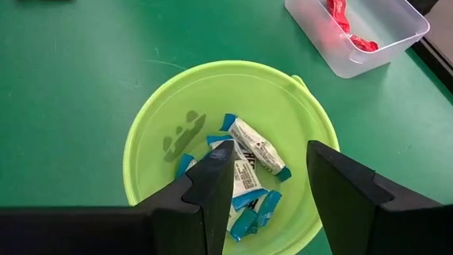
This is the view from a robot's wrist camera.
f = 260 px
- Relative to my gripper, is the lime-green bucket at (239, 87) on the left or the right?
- Left.
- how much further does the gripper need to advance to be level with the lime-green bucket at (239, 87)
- 12.5cm.
